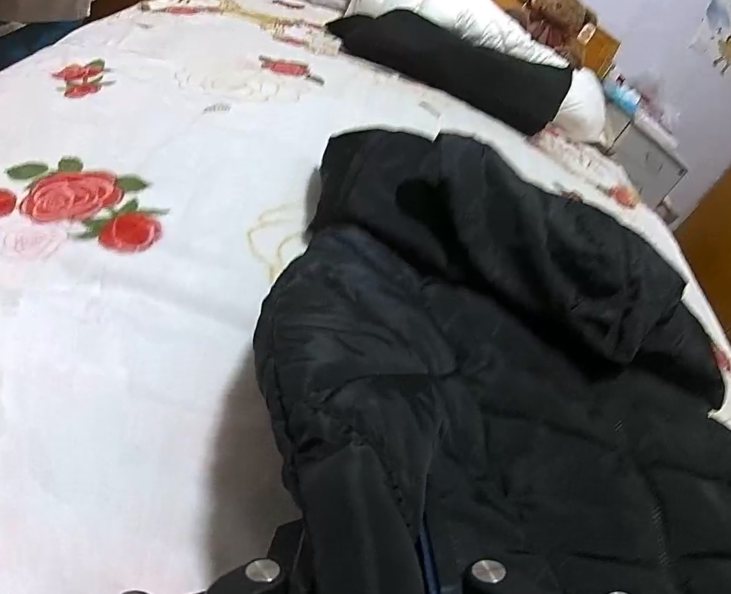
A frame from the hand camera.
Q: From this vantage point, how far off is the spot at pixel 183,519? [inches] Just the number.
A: 5.4
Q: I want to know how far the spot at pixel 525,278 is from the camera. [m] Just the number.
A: 0.315
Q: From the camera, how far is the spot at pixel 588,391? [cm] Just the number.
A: 28.5
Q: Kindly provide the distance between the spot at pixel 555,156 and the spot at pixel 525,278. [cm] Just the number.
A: 79.7
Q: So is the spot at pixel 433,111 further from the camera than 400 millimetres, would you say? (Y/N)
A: Y
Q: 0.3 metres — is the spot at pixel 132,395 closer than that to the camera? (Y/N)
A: Y
